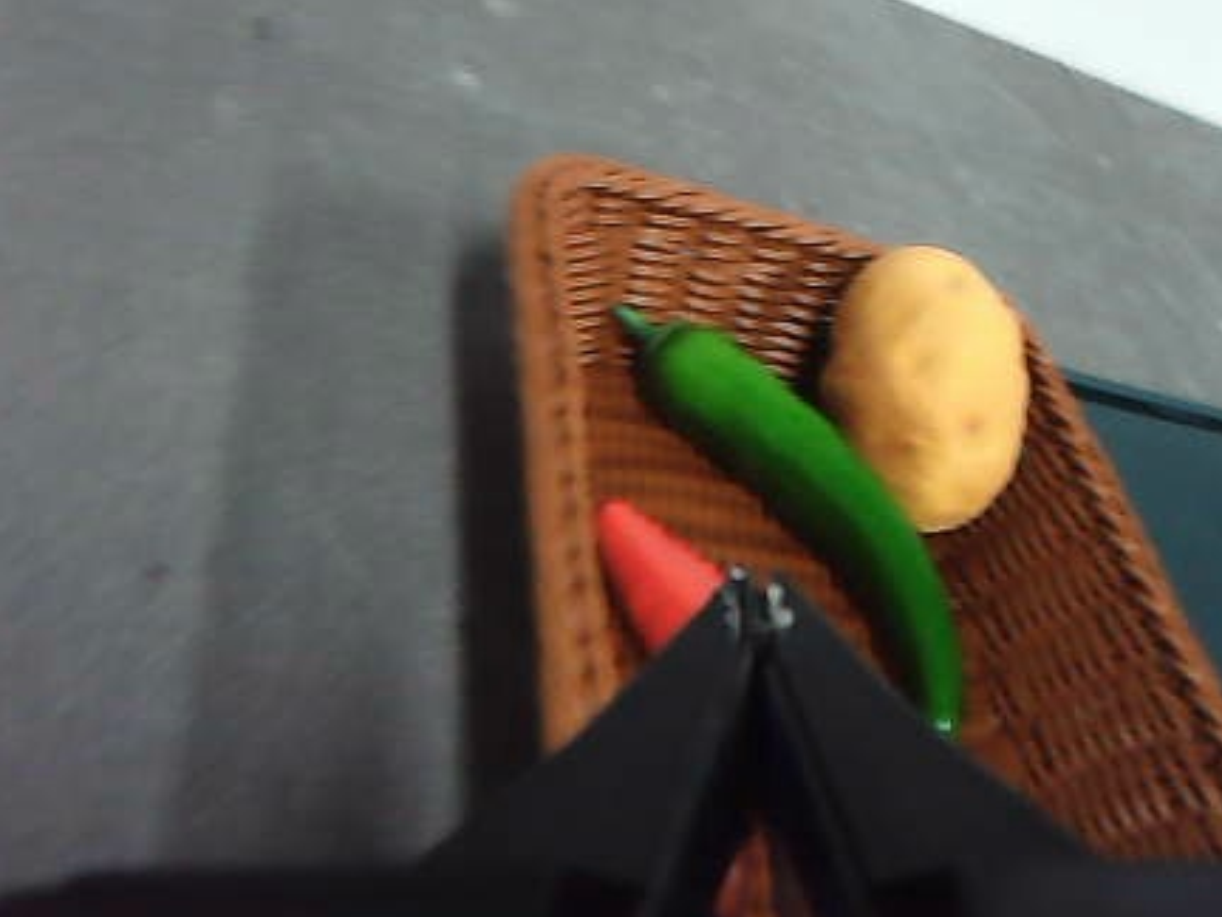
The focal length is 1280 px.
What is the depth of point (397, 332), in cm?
39.4
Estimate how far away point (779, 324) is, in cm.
43.9
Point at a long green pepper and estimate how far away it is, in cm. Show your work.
Pixel: (807, 485)
Endpoints: (660, 322), (961, 660)
Size in pixels = sqrt((961 - 660)^2 + (660 - 322)^2) = 453 px
Real size: about 13.7 cm
Distance = focal length * real size / size in pixels = 1280 * 13.7 / 453 = 38.7 cm
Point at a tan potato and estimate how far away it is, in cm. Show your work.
Pixel: (932, 389)
Endpoints: (857, 275), (1012, 477)
Size in pixels = sqrt((1012 - 857)^2 + (477 - 275)^2) = 255 px
Real size: about 8.1 cm
Distance = focal length * real size / size in pixels = 1280 * 8.1 / 255 = 40.7 cm
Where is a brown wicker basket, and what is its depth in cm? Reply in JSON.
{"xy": [572, 389], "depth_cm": 31.5}
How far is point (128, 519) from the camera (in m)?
0.31
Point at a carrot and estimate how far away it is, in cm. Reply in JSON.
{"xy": [654, 570], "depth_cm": 33.0}
